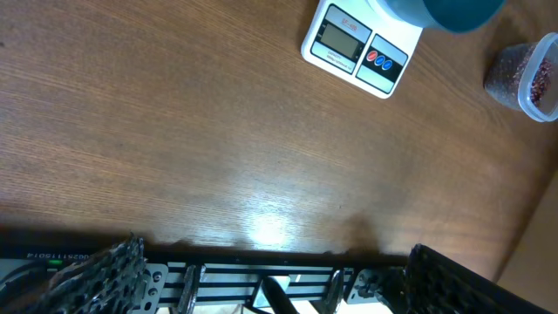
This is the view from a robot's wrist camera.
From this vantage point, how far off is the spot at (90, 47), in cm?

23.6 cm

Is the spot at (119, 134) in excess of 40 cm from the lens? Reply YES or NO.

NO

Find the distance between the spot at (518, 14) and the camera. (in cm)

48.8 cm

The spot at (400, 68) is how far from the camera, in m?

0.374 m

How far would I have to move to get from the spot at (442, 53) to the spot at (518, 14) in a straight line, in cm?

19.7 cm

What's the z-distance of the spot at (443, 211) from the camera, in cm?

56.8 cm

